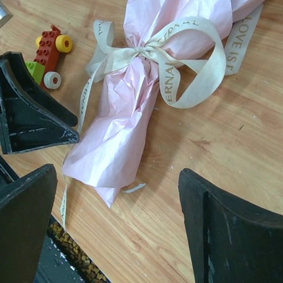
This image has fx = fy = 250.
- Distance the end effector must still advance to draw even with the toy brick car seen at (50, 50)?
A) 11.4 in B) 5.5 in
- A
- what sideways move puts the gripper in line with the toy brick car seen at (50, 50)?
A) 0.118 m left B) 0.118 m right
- A
